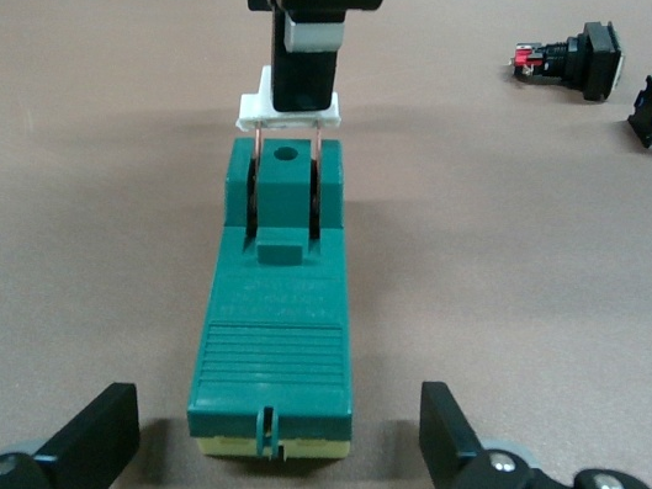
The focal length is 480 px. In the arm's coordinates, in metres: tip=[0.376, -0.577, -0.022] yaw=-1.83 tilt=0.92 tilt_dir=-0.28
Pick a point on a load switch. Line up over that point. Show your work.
Load switch: pixel (275, 311)
Spot straight below the gripper: (279, 408)
Error right in the picture ~ -0.001 m
Error up in the picture ~ 0.010 m
Picture right, in the arm's axes = (cos(yaw), sin(yaw)) = (cos(-1.83), sin(-1.83)) = (-0.256, -0.967)
Picture up, in the arm's axes = (-sin(yaw), cos(yaw)) = (0.967, -0.256)
Move = error right * picture right + error up * picture up = -0.001 * (-0.256, -0.967) + 0.010 * (0.967, -0.256) = (0.010, -0.002) m
Target = tip + move = (0.376, -0.577) + (0.010, -0.002) = (0.386, -0.579) m
Distance to move = sqrt(0.010**2 + (-0.002)**2) = 0.010 m
Lined up already (within 0.02 m)? 0.010 < 0.02, so yes
